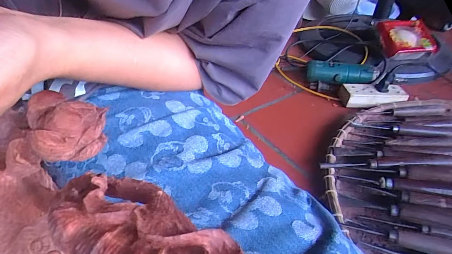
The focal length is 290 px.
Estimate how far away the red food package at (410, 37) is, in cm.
64.5
